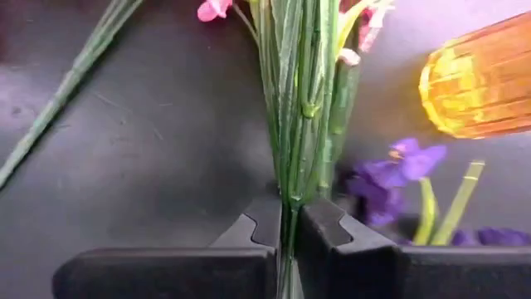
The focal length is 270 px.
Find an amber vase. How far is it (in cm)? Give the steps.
Pixel: (480, 79)
Opposite edges: (474, 31), (474, 138)
Span in the image = 138 - 31 = 107 px
True span ≈ 6.3 cm
Distance = focal length × true span / span in the image = 270 × 6.3 / 107 = 15.9 cm
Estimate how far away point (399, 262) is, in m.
0.04
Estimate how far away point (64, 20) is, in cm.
15.1
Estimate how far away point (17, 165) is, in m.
0.14
